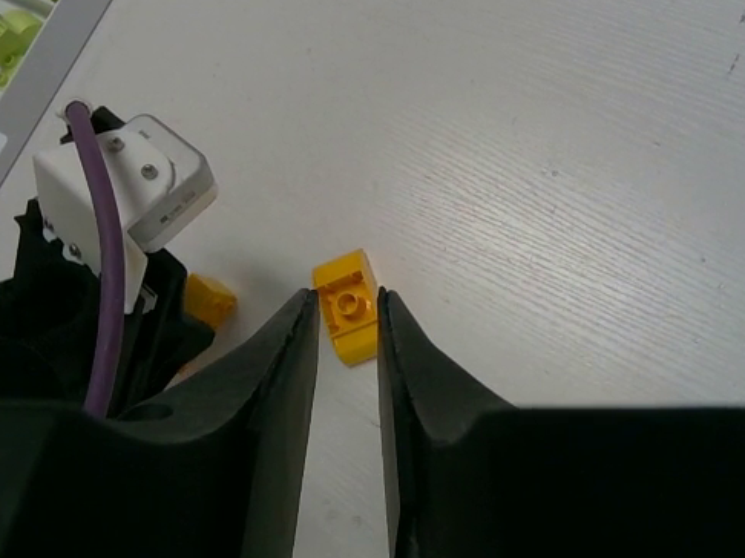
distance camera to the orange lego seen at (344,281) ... 14 inches.
